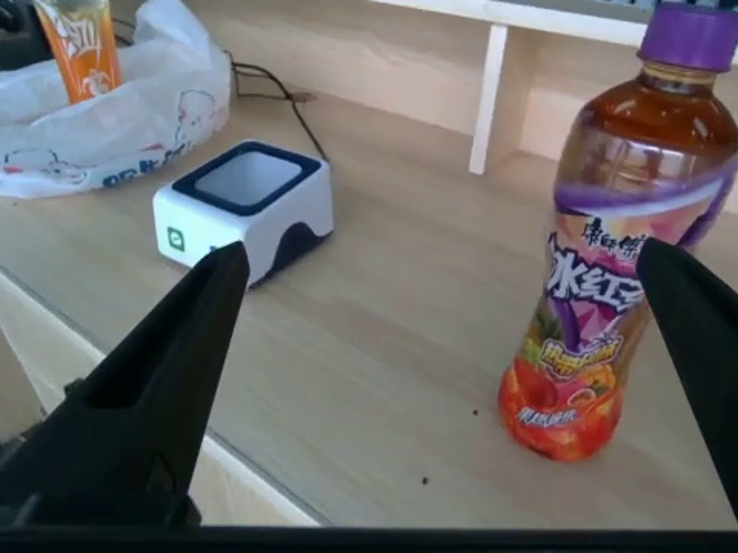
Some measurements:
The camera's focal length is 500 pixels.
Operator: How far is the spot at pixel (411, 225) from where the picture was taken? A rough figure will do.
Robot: Roughly 18 in.
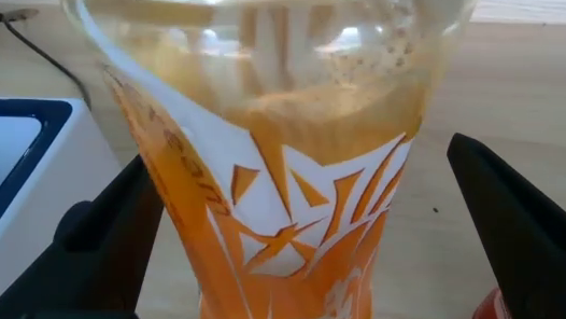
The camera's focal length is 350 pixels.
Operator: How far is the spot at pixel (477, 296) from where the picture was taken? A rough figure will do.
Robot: Roughly 7 in.
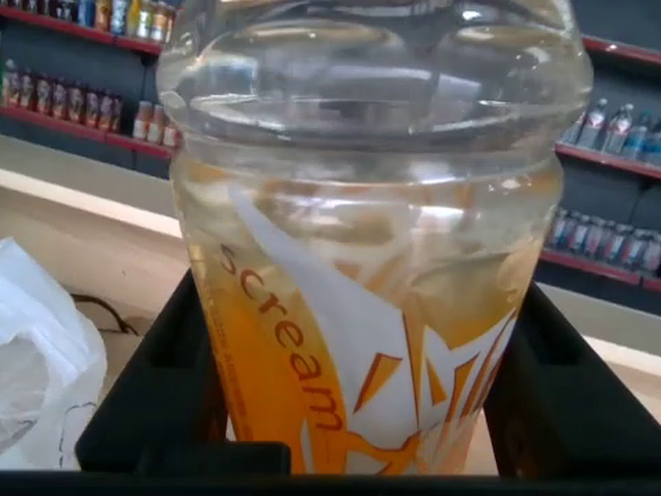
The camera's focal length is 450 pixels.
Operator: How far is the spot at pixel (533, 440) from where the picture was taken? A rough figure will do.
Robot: Roughly 3 in.
